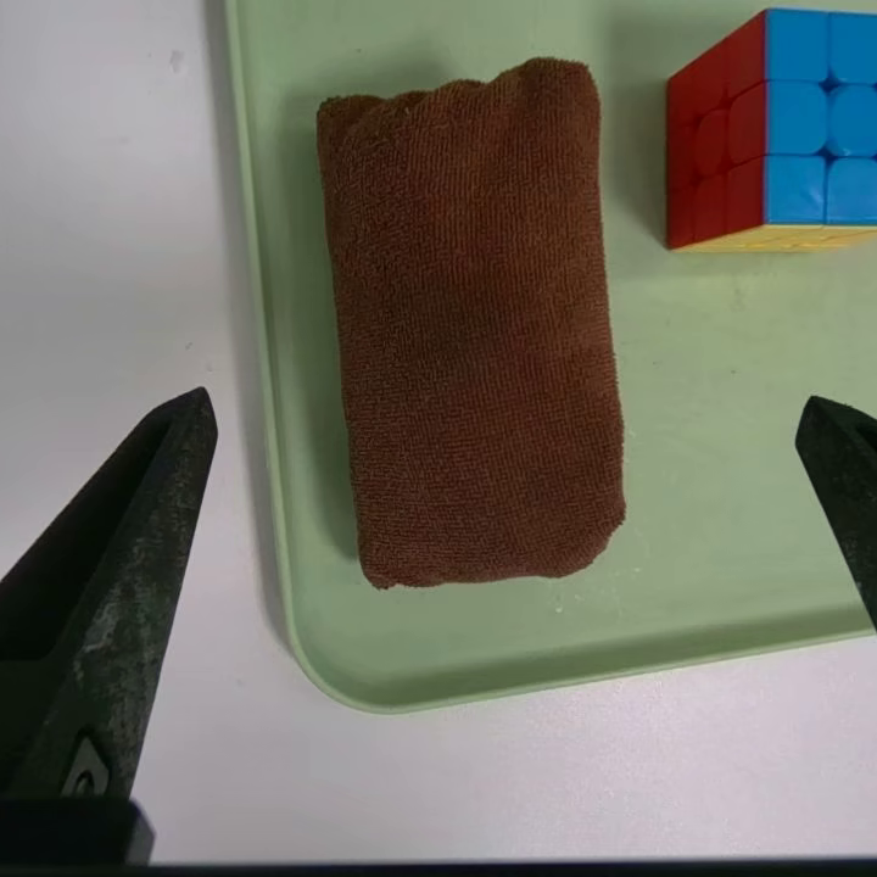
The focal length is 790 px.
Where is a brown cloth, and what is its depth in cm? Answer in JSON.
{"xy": [462, 162], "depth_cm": 18.3}
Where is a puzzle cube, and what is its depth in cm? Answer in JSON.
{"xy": [808, 105], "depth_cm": 20.2}
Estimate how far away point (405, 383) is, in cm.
19.4
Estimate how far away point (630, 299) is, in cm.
25.7
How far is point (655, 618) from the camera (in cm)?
27.1
